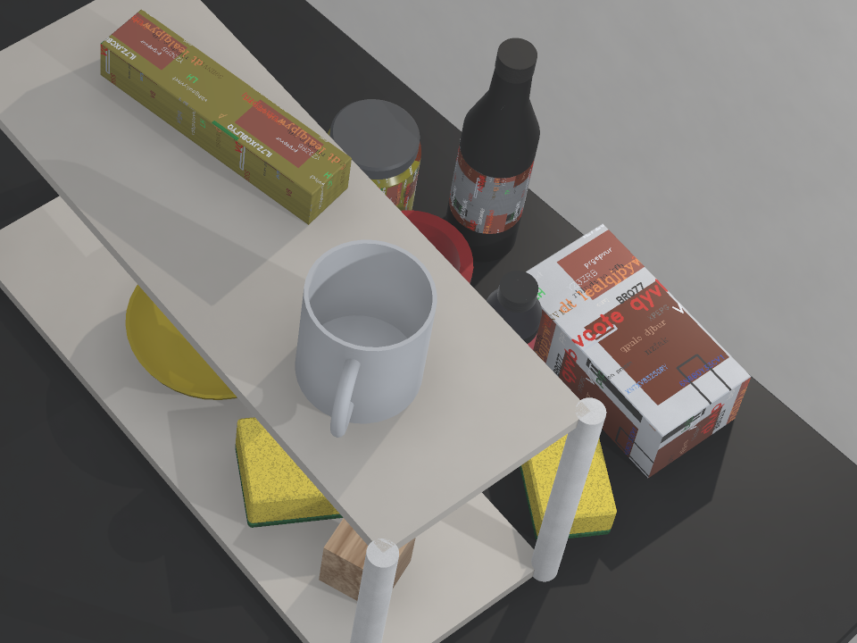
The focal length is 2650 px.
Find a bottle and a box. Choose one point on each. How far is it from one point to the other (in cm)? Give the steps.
Bottle: at (496, 156), depth ≈ 202.9 cm
Box: at (225, 116), depth ≈ 186.4 cm
Difference in the image plane ≈ 19.6 cm
Depth difference = 202.9 - 186.4 = 16.5 cm
Straight-line distance = sqrt(difference in the image plane^2 + depth difference^2) = sqrt(19.6^2 + 16.5^2) = 25.6 cm
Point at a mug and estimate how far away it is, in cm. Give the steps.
Position in the image: (367, 314)
Edges: (355, 423), (376, 240)
Apparent span = sqrt((376 - 355)^2 + (423 - 240)^2) = 184 px
Physical span ≈ 12.4 cm
Distance = focal length * physical span / apparent span = 2650 * 12.4 / 184 = 178.6 cm
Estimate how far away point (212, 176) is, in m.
1.881
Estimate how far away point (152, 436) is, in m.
2.013
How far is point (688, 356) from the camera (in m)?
2.039
